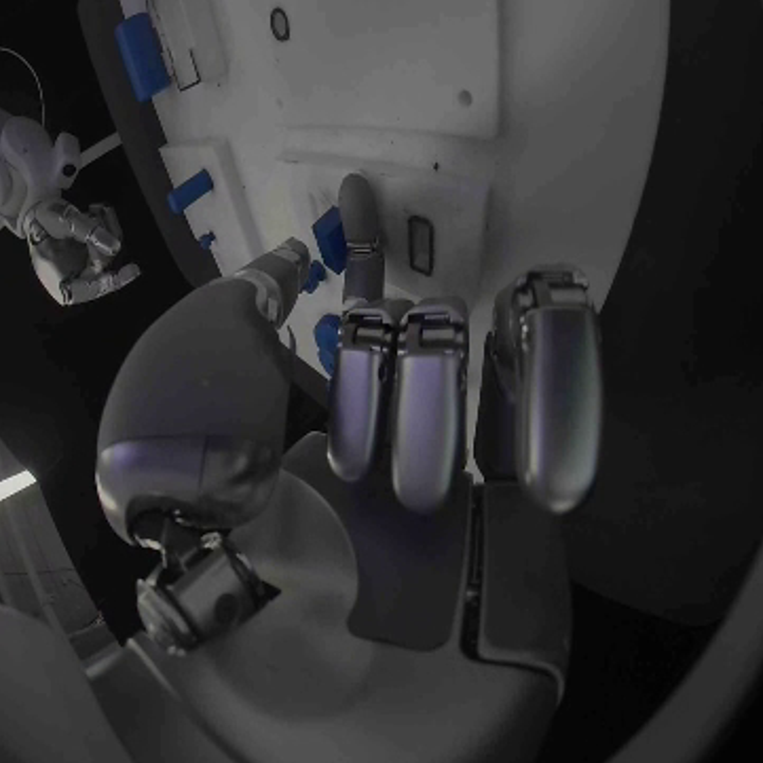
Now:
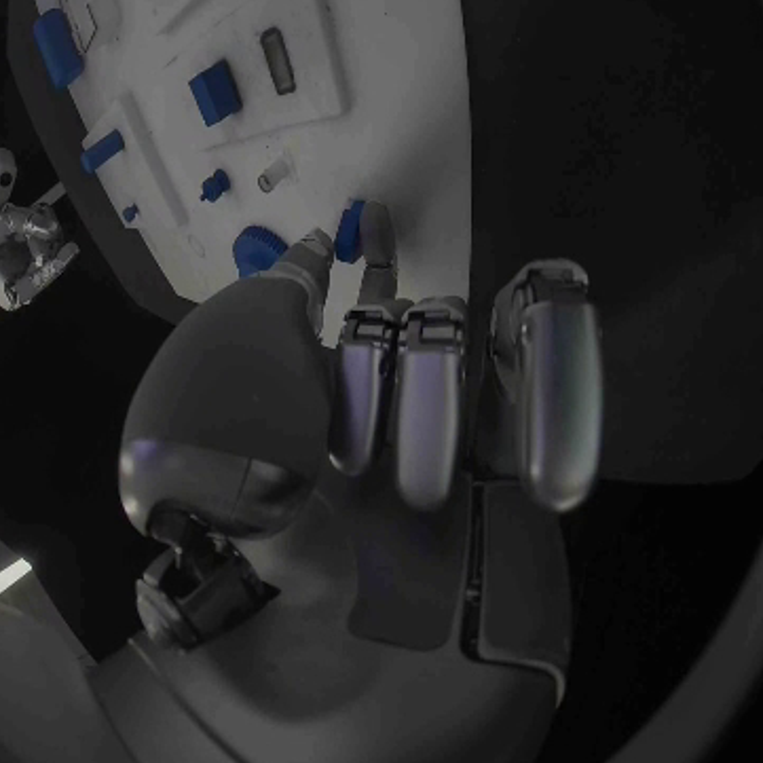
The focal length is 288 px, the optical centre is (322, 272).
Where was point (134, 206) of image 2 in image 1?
[212, 234]
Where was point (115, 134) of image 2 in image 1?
[204, 174]
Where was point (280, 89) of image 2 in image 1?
[414, 266]
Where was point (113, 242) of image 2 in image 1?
[172, 225]
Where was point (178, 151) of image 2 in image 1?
[274, 220]
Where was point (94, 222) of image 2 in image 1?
[154, 200]
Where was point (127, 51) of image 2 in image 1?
[229, 103]
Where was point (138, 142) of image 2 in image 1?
[229, 191]
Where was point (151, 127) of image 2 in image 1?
[245, 183]
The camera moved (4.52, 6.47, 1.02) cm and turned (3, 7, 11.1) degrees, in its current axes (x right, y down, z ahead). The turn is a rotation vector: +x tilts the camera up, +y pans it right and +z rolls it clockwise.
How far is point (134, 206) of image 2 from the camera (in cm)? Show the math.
In image 1: (212, 234)
Lens distortion: too large to triangulate
Depth ≈ 26.4 cm
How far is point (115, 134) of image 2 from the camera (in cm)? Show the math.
In image 1: (204, 174)
Lens distortion: too large to triangulate
Depth ≈ 19.8 cm
